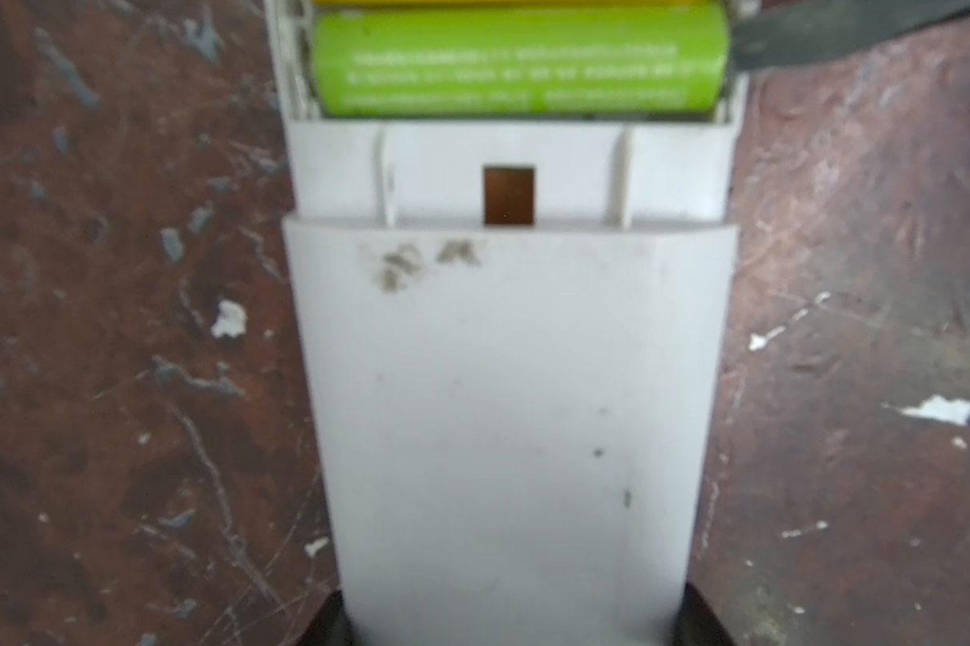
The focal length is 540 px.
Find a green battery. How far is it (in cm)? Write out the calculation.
Position in the image: (632, 58)
Opposite edges: (312, 66), (726, 56)
Size in pixels = √((726 - 312)² + (66 - 56)²) = 414 px
Real size ≈ 4.4 cm
Distance = focal length · real size / size in pixels = 540 · 4.4 / 414 = 5.7 cm
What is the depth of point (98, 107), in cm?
7.1
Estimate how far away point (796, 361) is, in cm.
8.4
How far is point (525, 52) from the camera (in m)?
0.06
